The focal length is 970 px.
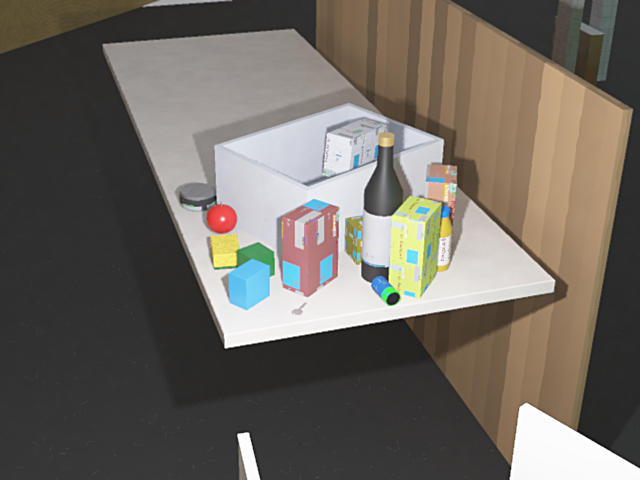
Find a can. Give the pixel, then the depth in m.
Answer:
(198, 197), 2.175 m

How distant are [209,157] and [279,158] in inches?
11.91

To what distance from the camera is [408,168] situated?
208.9 centimetres

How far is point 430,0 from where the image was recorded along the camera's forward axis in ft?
8.318

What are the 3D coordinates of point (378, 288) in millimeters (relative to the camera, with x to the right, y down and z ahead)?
(112, 93, 1860)

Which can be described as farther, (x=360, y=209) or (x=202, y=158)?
(x=202, y=158)

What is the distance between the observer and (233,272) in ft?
5.971

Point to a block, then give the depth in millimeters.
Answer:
[249,284], 1810 millimeters

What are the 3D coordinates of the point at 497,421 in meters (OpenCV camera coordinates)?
(0.455, 0.465, 2.495)

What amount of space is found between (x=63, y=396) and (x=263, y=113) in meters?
0.960

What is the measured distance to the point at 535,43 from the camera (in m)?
5.639

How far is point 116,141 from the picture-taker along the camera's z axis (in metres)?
4.281

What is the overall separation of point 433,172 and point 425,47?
0.716 m

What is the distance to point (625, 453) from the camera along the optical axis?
8.213ft

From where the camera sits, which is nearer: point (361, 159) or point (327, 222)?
point (327, 222)

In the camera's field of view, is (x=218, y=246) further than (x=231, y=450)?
No

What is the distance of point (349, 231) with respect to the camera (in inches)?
78.39

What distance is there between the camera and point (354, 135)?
6.890 feet

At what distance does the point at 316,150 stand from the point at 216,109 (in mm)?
565
